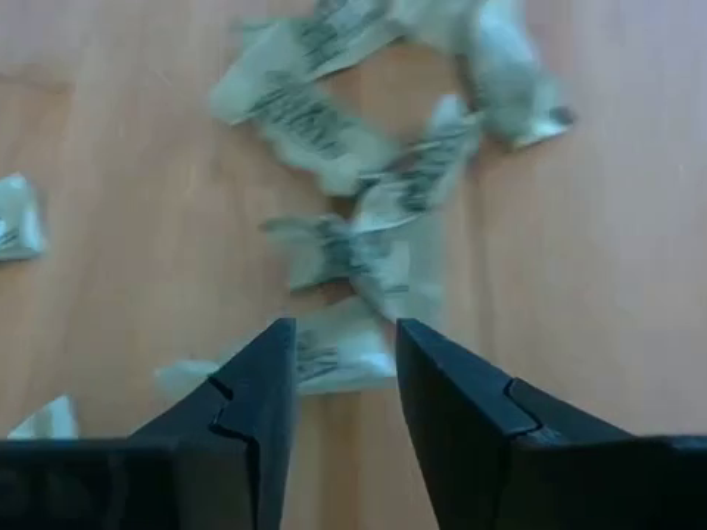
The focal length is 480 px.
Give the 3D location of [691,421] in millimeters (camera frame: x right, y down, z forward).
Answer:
(86, 40, 130)

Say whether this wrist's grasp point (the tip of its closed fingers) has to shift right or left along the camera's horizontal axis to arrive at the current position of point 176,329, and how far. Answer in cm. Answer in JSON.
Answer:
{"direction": "left", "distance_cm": 5.0}

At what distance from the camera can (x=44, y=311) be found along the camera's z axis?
0.129 m

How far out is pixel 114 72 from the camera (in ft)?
0.517

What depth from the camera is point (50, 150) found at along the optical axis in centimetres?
14.6

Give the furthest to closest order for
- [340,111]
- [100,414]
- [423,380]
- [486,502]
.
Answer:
[340,111], [100,414], [423,380], [486,502]

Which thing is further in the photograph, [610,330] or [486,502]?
[610,330]

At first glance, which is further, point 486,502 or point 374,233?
point 374,233

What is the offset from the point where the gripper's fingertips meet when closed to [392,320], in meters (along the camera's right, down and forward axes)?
(0.010, -0.003, 0.022)

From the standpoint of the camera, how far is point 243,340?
5.11 inches

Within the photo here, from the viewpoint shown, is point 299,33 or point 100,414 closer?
point 100,414

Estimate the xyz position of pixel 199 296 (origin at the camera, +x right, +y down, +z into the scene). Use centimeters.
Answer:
(-4.4, 0.9, 13.3)

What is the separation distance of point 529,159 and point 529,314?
5.0 cm

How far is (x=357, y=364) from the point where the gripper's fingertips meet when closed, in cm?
1.5

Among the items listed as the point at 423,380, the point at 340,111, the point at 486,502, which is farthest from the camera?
the point at 340,111

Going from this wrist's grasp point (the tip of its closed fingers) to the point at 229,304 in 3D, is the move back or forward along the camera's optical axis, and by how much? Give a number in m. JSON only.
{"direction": "forward", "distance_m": 0.023}

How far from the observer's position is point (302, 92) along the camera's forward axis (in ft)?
0.492

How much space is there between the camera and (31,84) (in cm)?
15.5

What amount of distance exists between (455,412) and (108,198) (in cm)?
12.1

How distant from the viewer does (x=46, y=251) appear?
13.5 cm

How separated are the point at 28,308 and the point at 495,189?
0.142 m

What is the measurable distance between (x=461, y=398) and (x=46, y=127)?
0.154 metres

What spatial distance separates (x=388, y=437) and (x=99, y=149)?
0.408 feet

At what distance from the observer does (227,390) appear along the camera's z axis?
0.227 feet

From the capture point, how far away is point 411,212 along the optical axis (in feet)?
0.453

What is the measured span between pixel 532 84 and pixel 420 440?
0.118 metres

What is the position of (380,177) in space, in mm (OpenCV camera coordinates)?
(8, -26, 142)
